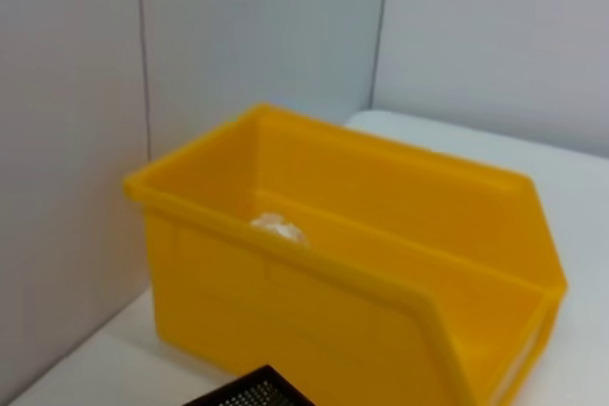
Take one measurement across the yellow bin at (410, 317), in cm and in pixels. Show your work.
Real span ~ 24.0 cm
Edge pixels: (146, 229), (548, 336)
Span in the image = sqrt((548 - 146)**2 + (336 - 229)**2) = 416 px
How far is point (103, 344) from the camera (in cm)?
49.7
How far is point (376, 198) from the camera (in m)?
0.49
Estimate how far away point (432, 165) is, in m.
0.46
